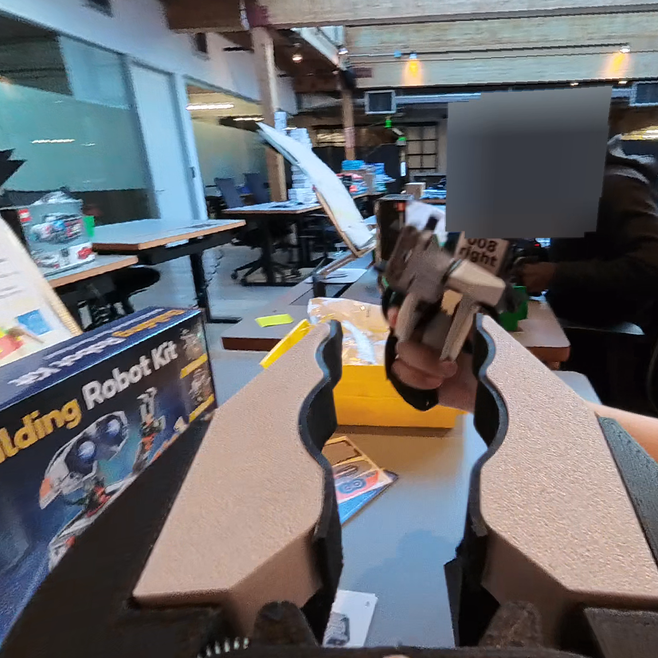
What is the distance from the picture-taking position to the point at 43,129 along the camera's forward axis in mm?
5226

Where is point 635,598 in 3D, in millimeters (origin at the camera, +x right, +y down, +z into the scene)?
(41, 36, 53)

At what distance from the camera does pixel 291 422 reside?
0.094 meters

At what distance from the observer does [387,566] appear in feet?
1.382

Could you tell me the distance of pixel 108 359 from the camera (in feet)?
1.238

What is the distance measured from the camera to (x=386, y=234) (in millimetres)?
1248

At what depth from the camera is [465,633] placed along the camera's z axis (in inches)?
13.19

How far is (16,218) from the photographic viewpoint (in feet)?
6.526

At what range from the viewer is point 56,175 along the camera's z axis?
5.368 m

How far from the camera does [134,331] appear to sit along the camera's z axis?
430mm

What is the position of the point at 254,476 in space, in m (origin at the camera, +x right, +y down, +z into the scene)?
(-0.012, 0.026, 0.082)
